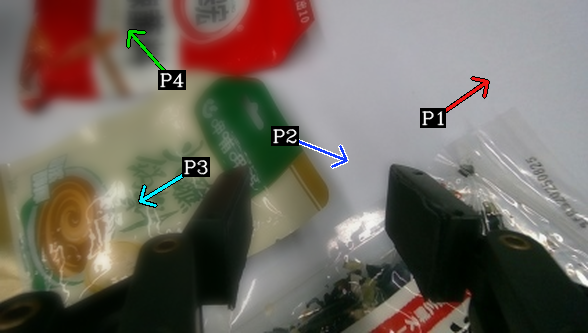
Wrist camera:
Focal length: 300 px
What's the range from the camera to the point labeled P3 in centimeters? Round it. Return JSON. {"answer_cm": 17}
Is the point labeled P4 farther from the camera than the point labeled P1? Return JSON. {"answer": true}
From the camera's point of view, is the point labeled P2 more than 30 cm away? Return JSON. {"answer": false}
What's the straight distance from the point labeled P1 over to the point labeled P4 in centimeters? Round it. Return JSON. {"answer_cm": 25}
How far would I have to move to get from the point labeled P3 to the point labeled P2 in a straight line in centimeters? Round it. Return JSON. {"answer_cm": 12}
